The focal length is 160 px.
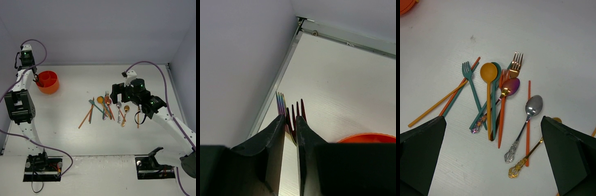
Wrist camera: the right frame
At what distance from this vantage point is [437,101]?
396 millimetres

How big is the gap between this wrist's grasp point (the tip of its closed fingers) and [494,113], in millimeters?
210

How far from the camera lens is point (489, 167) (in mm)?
351

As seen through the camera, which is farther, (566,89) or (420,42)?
(420,42)

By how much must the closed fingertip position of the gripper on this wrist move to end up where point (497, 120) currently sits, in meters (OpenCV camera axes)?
(0.005, 0.031, 0.216)

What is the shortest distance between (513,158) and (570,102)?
0.569ft

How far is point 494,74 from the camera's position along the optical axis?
375 millimetres

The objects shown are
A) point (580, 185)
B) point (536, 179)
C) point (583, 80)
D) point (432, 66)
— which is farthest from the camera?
point (432, 66)

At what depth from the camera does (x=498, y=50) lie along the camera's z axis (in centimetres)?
40.0

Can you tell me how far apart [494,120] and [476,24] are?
25.9cm

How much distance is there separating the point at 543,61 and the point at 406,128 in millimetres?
374

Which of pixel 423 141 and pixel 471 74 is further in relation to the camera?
pixel 471 74

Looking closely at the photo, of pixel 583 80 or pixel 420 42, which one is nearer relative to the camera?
pixel 583 80

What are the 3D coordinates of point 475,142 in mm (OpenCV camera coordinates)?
(-51, 101, 365)

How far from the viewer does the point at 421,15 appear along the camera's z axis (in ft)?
1.487

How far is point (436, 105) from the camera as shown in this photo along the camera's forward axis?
389 mm

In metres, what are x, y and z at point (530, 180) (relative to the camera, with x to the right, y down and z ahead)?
(0.067, 0.171, 0.336)

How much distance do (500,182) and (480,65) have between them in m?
0.271

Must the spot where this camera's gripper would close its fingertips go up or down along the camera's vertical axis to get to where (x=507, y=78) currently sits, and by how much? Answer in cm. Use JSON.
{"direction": "up", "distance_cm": 6.6}

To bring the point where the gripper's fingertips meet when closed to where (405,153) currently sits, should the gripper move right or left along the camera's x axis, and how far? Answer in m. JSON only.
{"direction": "left", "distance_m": 0.043}

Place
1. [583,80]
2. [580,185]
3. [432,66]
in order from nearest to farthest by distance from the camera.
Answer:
1. [580,185]
2. [583,80]
3. [432,66]

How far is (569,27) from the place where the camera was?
388 millimetres

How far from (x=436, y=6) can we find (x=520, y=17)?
24.4 cm

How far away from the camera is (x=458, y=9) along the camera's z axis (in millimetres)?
440

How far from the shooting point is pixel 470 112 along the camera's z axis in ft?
1.248

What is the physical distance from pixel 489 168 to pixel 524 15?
380 millimetres

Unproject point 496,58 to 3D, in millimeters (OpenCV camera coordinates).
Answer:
(-5, -96, 397)
